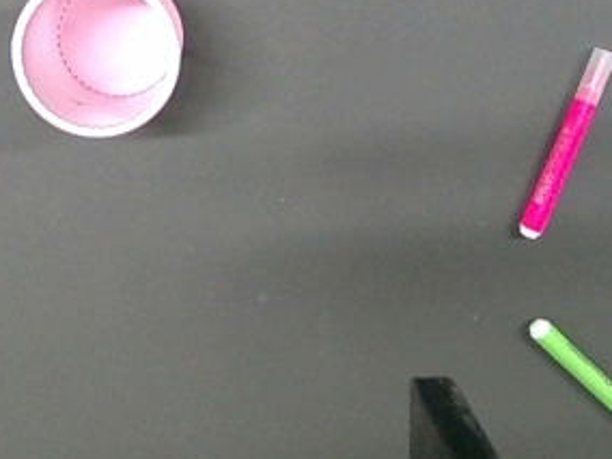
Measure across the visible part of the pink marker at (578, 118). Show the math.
Real size ≈ 13.0 cm
Edges: (527, 235), (607, 53)
Size in pixels = √((607 - 527)² + (235 - 53)²) = 199 px
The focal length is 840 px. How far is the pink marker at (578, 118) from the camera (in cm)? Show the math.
Distance = focal length · real size / size in pixels = 840 · 13.0 / 199 = 54.9 cm
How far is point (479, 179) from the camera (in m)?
0.559
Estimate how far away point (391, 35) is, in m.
0.541
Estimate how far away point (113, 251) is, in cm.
57.0
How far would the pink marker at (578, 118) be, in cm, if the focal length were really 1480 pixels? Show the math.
Distance = focal length · real size / size in pixels = 1480 · 13.0 / 199 = 96.7 cm
